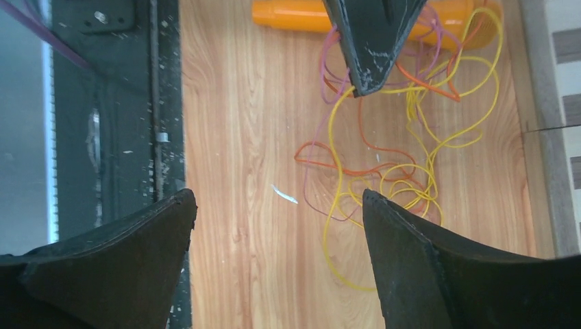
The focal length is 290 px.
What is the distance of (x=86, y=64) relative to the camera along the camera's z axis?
338 millimetres

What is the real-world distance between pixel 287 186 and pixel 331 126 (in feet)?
0.26

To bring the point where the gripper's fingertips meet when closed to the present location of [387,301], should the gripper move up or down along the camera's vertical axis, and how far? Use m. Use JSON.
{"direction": "down", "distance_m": 0.034}

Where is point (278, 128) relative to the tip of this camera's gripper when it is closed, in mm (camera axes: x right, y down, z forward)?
(-4, -55, 171)

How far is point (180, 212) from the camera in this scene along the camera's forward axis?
12.9 centimetres

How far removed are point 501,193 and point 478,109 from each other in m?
0.09

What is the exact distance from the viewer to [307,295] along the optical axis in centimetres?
31.4

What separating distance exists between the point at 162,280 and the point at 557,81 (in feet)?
1.17

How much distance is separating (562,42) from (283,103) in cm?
26.7

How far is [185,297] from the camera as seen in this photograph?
33.2 cm

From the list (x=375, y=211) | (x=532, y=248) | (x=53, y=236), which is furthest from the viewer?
(x=53, y=236)

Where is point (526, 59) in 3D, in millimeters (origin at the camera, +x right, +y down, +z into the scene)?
(226, -98, 275)

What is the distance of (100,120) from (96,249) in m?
0.32

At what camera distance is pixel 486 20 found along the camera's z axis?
259 millimetres

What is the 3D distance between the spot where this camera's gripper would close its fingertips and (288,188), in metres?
0.17

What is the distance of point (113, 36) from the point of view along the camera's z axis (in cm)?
33.8

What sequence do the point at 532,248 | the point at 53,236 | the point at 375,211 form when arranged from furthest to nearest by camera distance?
the point at 53,236, the point at 532,248, the point at 375,211

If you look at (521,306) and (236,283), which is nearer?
(521,306)

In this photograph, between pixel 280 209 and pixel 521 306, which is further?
pixel 280 209

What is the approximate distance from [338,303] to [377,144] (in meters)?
0.17

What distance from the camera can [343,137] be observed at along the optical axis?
31.3cm

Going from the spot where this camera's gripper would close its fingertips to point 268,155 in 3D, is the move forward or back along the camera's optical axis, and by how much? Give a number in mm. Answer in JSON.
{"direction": "forward", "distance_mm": 171}

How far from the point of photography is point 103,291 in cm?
7.7

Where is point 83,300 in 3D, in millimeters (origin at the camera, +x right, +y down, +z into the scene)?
(-49, 33, 69)

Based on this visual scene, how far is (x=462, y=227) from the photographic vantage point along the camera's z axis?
29.9 centimetres

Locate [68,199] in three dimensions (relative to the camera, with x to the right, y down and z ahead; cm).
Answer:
(-25.3, 4.2, 33.7)

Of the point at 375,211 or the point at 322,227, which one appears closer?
the point at 375,211
